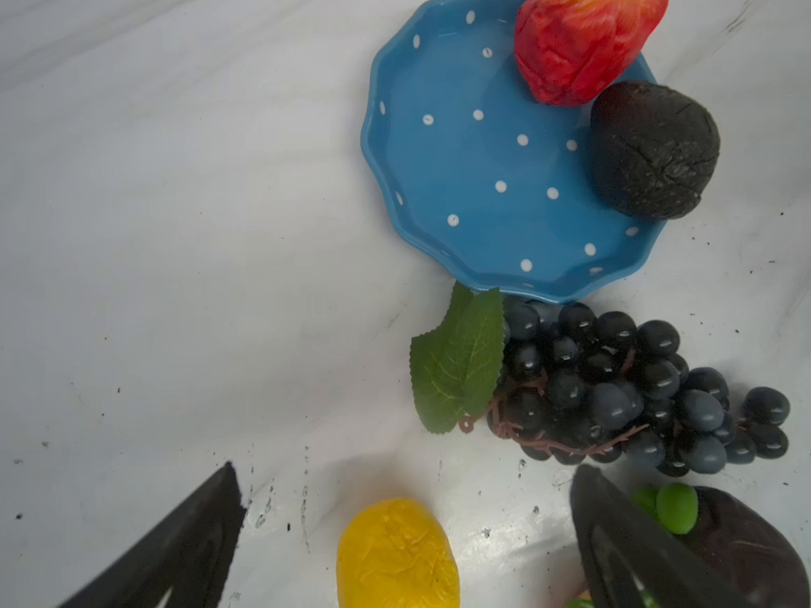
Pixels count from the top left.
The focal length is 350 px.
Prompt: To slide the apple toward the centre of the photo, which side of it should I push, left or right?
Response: right

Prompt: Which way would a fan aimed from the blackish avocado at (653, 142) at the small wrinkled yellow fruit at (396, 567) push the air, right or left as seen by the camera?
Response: left

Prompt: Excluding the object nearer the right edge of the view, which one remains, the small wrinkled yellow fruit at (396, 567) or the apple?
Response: the small wrinkled yellow fruit

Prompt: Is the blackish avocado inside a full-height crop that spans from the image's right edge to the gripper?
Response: yes

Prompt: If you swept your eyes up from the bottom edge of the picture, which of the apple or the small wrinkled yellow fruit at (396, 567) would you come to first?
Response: the small wrinkled yellow fruit

